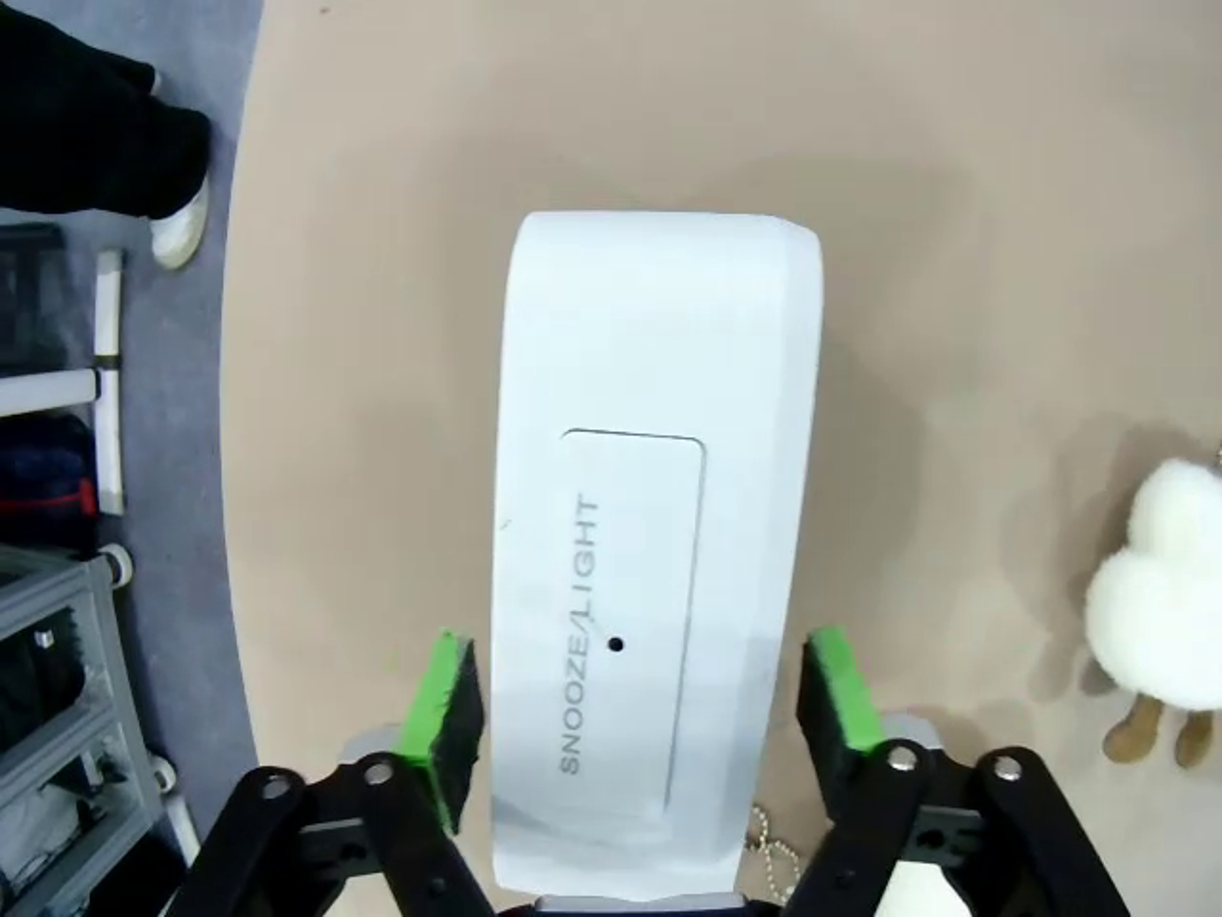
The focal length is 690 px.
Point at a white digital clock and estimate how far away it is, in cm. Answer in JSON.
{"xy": [652, 383], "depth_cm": 9.8}
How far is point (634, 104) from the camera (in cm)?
16.0
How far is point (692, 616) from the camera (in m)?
0.10
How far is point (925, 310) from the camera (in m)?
0.17
